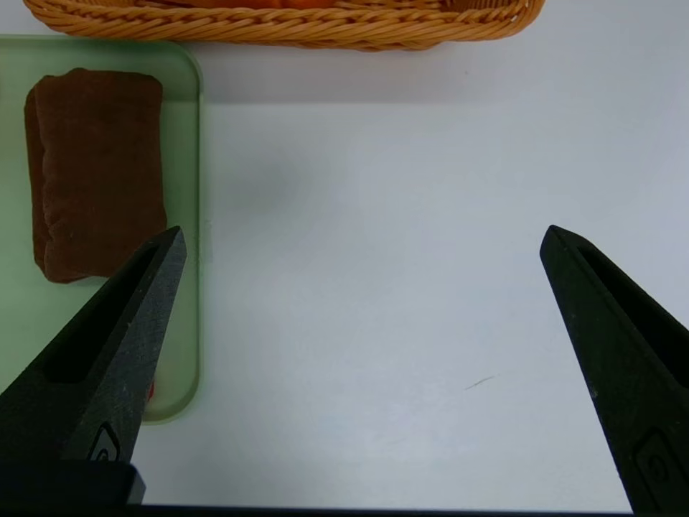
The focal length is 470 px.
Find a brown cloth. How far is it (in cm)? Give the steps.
Location: (92, 110)
Edge pixels: (92, 71), (98, 276)
Size in the image = √((98 − 92)² + (276 − 71)²) = 205 px
Real size ≈ 12.3 cm
Depth = focal length × real size / size in the image = 470 × 12.3 / 205 = 28.2 cm
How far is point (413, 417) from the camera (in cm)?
33.7
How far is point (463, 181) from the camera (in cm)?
34.8
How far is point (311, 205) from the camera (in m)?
0.341
